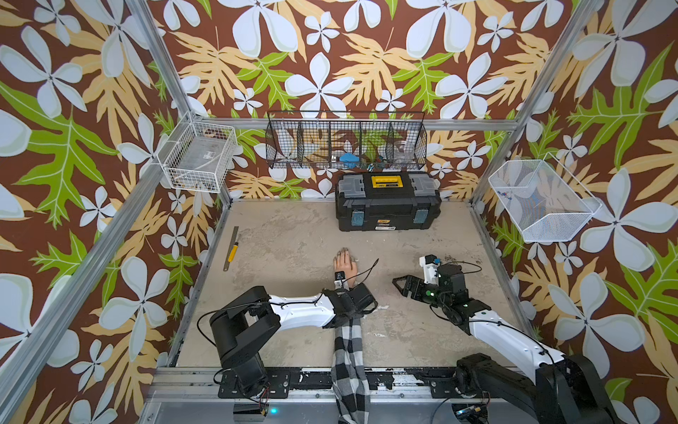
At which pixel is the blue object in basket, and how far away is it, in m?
(348, 158), 0.962 m
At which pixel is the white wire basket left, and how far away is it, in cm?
(197, 156), 86.8 cm
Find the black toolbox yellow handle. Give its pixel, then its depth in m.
(391, 200), 0.990 m
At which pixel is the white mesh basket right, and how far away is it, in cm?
(546, 202), 83.1 cm
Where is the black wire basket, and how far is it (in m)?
(369, 140), 0.995 m
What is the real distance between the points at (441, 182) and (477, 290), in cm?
50.5
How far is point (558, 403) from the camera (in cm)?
40.4
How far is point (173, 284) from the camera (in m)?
0.87
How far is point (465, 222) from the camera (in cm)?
116.8
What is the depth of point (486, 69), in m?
0.83
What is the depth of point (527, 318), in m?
0.93
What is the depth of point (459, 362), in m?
0.69
